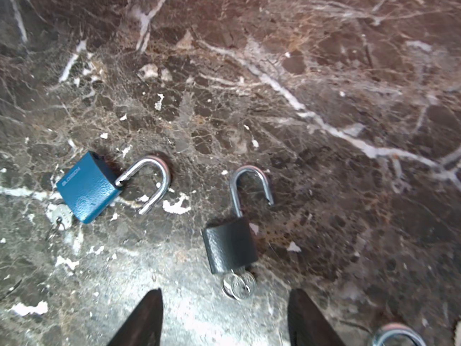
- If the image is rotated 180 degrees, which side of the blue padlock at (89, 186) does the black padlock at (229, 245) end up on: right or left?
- Left.
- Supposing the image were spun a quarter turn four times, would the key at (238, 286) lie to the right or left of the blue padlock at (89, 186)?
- Right.
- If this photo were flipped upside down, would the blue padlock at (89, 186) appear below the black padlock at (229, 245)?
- Yes.
